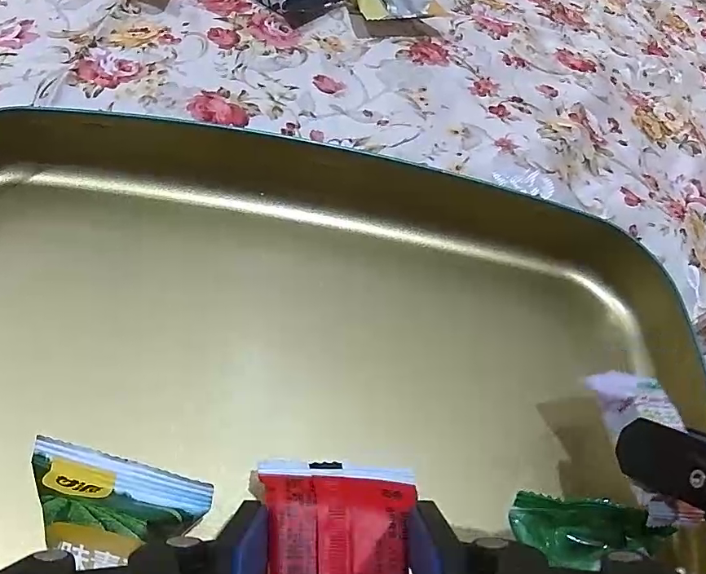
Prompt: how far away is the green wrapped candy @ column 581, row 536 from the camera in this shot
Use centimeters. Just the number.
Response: 16.1

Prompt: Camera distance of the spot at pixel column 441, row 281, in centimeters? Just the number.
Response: 24.4

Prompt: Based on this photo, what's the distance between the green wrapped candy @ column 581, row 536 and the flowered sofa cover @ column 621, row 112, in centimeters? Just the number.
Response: 27.0

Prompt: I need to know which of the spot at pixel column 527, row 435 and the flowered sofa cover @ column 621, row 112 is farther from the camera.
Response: flowered sofa cover @ column 621, row 112

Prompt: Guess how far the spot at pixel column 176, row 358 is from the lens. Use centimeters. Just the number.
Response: 19.6

